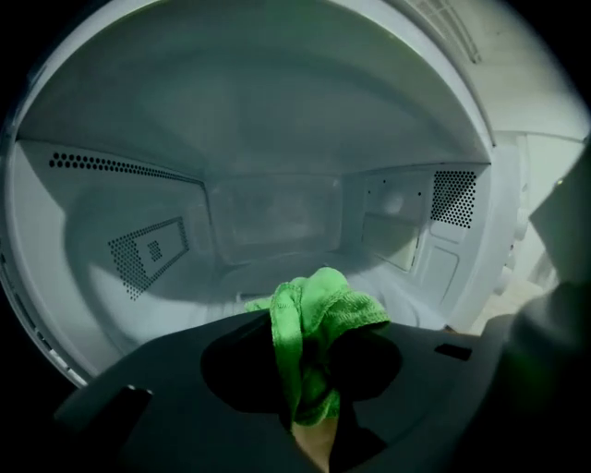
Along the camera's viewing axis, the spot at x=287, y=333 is 0.080 metres out.
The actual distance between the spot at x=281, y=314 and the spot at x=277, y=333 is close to 0.013 metres.
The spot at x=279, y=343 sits 0.079 metres from the camera.
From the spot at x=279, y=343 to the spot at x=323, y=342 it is 0.031 metres.
